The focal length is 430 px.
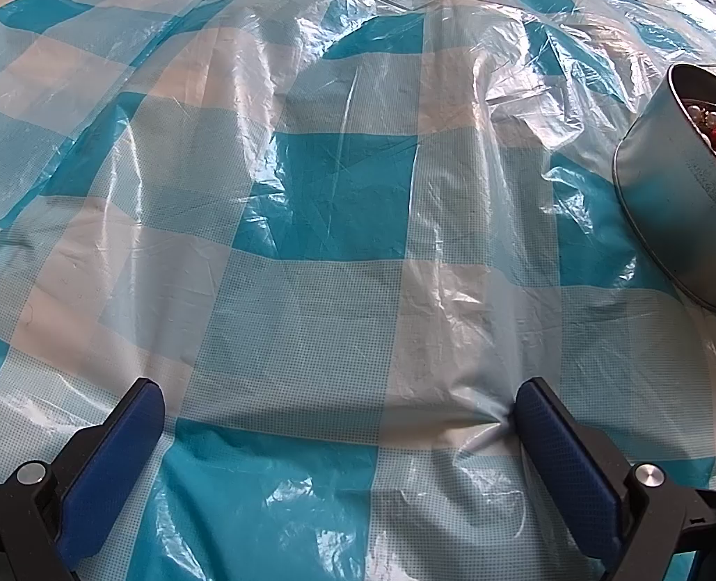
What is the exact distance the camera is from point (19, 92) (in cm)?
12.6

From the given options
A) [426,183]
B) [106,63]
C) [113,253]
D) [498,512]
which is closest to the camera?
[498,512]

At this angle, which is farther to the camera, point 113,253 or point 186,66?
point 186,66

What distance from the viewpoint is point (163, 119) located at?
14.1 centimetres

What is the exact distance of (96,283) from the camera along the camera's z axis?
10.6 centimetres

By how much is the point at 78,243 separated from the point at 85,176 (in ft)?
0.098

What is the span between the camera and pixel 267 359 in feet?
0.361

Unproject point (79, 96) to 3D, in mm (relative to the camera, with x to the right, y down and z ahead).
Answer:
(-119, -82, 142)

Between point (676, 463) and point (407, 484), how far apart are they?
0.082 m

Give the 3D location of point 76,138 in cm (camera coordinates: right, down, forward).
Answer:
(-10.9, -5.8, 13.4)

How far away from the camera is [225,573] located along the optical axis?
0.262ft

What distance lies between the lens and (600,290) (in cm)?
12.1

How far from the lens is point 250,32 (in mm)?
172

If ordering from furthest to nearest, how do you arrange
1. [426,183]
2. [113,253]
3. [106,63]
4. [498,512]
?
[106,63], [426,183], [113,253], [498,512]

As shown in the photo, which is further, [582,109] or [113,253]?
[582,109]

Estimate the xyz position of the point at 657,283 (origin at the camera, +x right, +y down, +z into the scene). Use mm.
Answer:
(103, -1, 122)

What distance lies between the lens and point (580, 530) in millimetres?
72

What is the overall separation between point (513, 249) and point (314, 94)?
102mm

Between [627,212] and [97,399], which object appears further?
[627,212]

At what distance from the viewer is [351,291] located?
12.1 centimetres

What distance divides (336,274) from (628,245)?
0.102m

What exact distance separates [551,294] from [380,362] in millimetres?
57

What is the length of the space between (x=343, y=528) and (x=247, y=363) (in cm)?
4.8
